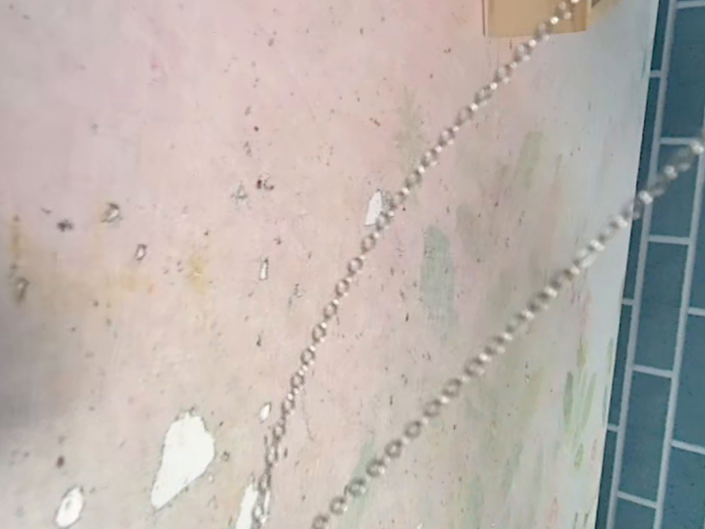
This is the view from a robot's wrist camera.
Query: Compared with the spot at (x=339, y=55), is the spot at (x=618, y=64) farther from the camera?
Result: Yes
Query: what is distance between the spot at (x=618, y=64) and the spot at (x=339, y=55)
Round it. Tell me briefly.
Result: 16 inches
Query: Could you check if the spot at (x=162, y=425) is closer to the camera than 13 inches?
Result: Yes
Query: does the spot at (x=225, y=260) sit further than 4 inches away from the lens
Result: Yes
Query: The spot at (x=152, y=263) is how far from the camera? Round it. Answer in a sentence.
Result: I'd estimate 5 inches.
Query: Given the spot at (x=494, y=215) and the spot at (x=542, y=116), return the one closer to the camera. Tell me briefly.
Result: Should be the spot at (x=494, y=215).
